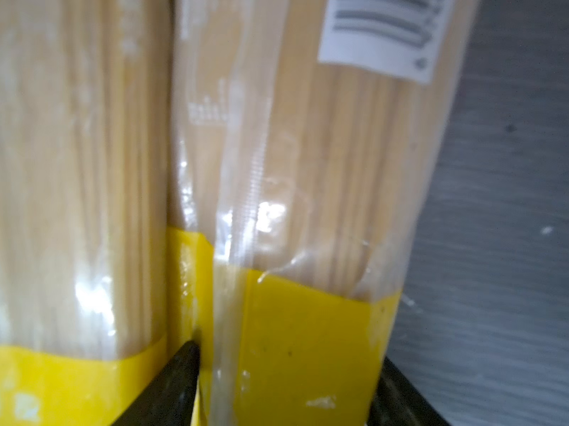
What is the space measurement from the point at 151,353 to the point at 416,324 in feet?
0.321

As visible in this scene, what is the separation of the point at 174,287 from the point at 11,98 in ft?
0.220

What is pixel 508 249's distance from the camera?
8.4cm

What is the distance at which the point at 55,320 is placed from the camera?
0.073 meters

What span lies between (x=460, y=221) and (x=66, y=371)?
0.459ft

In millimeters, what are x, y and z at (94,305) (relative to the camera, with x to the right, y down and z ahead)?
(-59, 27, 72)

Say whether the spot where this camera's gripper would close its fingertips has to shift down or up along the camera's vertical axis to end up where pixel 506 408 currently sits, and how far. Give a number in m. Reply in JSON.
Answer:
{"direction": "down", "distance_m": 0.021}

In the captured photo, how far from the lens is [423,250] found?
3.43 inches

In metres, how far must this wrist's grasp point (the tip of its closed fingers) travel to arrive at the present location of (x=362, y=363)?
0.038

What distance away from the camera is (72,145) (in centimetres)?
6.5

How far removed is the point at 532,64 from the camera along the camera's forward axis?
2.92 inches

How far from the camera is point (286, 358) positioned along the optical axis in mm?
67

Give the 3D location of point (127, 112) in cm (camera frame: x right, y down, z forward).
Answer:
(-4.3, -2.6, 6.5)

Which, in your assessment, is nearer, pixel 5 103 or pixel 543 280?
pixel 5 103

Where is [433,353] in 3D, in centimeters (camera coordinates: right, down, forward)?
(5.8, 5.2, 9.4)

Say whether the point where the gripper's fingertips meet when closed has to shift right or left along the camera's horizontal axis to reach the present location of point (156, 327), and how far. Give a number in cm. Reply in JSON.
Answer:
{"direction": "left", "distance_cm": 4.2}

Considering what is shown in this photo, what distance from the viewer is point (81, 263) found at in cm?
7.0

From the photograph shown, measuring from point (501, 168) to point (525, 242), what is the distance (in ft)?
0.086

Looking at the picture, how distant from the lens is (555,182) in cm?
7.9

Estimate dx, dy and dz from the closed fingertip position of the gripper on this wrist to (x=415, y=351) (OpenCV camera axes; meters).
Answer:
(0.054, 0.000, 0.000)

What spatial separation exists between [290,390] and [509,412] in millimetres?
94

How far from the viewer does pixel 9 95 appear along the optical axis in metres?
0.062

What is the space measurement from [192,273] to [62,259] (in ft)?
0.121
